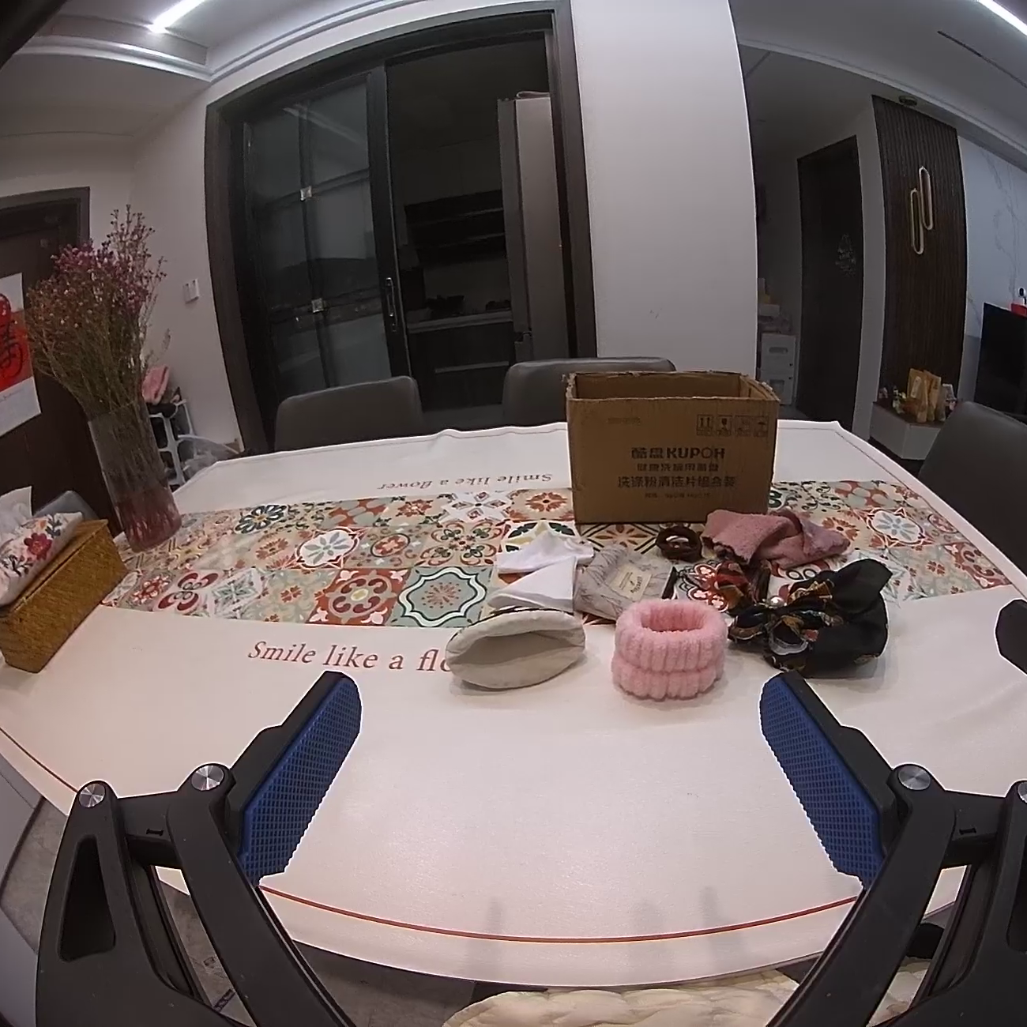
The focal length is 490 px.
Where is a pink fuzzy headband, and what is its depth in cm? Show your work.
Position in the image: (668, 643)
Edges: (614, 643), (723, 655)
Size in the image = sqrt((723 - 614)**2 + (655 - 643)**2) = 110 px
True size ~ 7.9 cm
Depth = focal length * true size / size in the image = 490 * 7.9 / 110 = 35.2 cm
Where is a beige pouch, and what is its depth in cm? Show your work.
Position in the image: (519, 647)
Edges: (449, 663), (584, 634)
Size in the image = sqrt((584 - 449)**2 + (663 - 634)**2) = 138 px
True size ~ 10.7 cm
Depth = focal length * true size / size in the image = 490 * 10.7 / 138 = 38.0 cm
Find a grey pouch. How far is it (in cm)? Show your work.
Position in the image: (620, 575)
Edges: (581, 574), (662, 595)
Size in the image = sqrt((662 - 581)**2 + (595 - 574)**2) = 84 px
True size ~ 7.7 cm
Depth = focal length * true size / size in the image = 490 * 7.7 / 84 = 44.9 cm
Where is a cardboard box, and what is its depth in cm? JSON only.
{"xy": [660, 443], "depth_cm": 51.2}
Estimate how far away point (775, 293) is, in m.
3.561
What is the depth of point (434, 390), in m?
3.634
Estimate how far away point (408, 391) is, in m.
0.981
